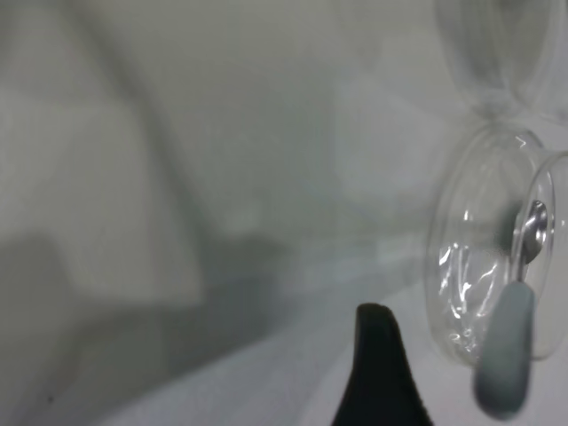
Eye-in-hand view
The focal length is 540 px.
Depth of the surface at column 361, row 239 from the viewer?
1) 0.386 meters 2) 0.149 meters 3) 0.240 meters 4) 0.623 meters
2)
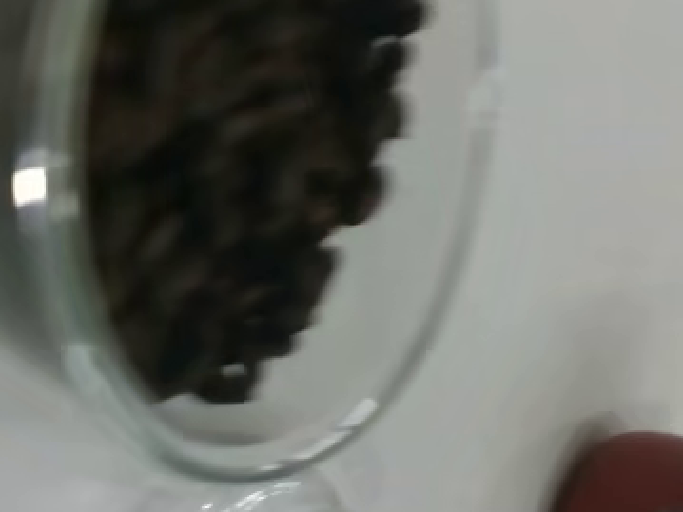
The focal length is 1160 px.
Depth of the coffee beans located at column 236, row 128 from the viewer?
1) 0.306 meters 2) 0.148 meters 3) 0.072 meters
2)
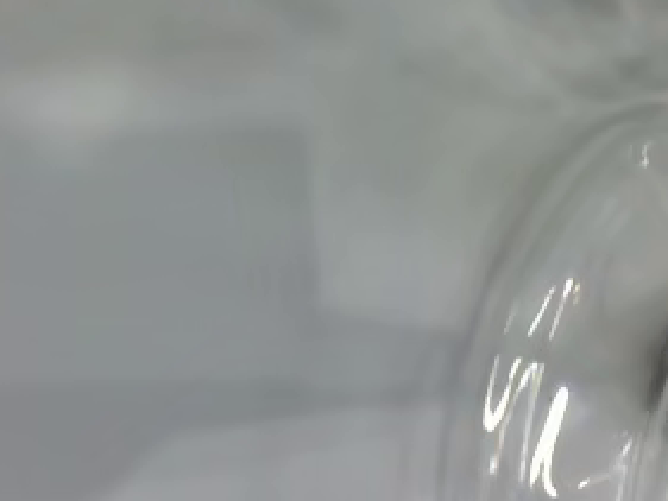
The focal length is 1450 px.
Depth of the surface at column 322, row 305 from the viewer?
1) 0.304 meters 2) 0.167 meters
2)
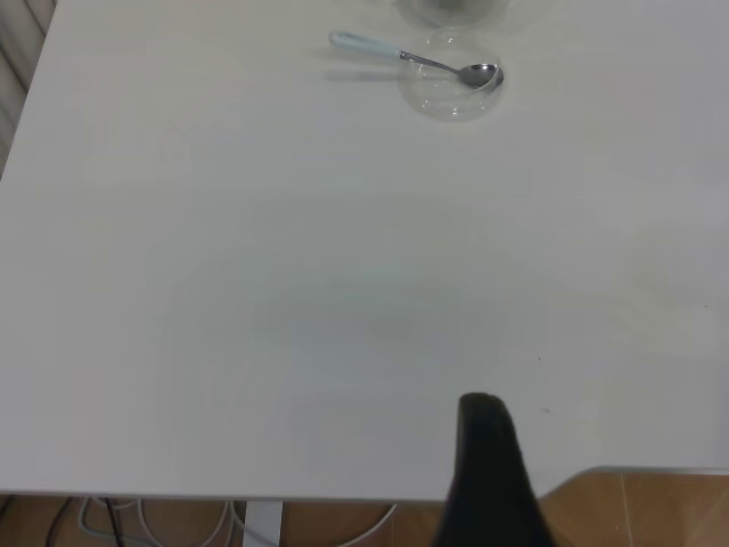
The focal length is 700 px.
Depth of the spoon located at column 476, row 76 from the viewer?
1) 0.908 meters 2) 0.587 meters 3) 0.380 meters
2)
